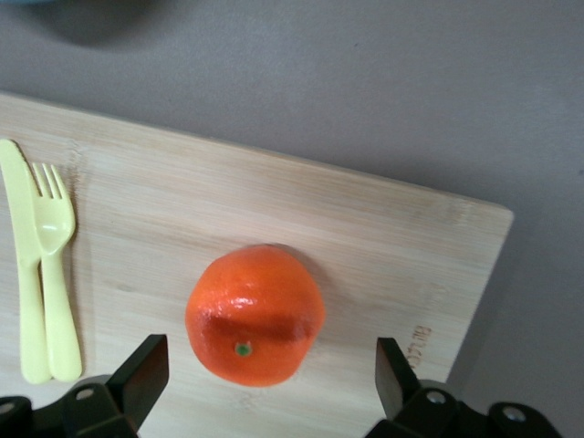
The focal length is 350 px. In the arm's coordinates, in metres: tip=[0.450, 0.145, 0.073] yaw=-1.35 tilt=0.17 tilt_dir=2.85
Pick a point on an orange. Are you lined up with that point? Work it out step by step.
Orange: pixel (254, 318)
Going straight down, the gripper lands at: (275, 345)
Offset right in the image ≈ -0.010 m
Offset up in the image ≈ 0.014 m
Image right, in the arm's axes = (cos(yaw), sin(yaw)) = (cos(-1.35), sin(-1.35)) = (0.219, -0.976)
Image up, in the arm's axes = (-sin(yaw), cos(yaw)) = (0.976, 0.219)
Move = offset right × image right + offset up × image up = -0.010 × (0.219, -0.976) + 0.014 × (0.976, 0.219) = (0.011, 0.013) m
New position = tip + move = (0.450, 0.145) + (0.011, 0.013) = (0.461, 0.158) m
Length of the move = √(0.011² + 0.013²) = 0.017 m
Lined up (within 0.02 m)? 0.017 < 0.02, so yes
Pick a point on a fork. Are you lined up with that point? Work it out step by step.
Fork: pixel (51, 205)
Going straight down, the gripper lands at: (275, 345)
Offset right in the image ≈ -0.146 m
Offset up in the image ≈ 0.061 m
Image right, in the arm's axes = (cos(yaw), sin(yaw)) = (cos(-1.35), sin(-1.35)) = (0.219, -0.976)
Image up, in the arm's axes = (-sin(yaw), cos(yaw)) = (0.976, 0.219)
Move = offset right × image right + offset up × image up = -0.146 × (0.219, -0.976) + 0.061 × (0.976, 0.219) = (0.028, 0.156) m
New position = tip + move = (0.450, 0.145) + (0.028, 0.156) = (0.478, 0.301) m
Length of the move = √(0.028² + 0.156²) = 0.158 m
Lined up (within 0.02 m)? 0.158 ≥ 0.02, so no
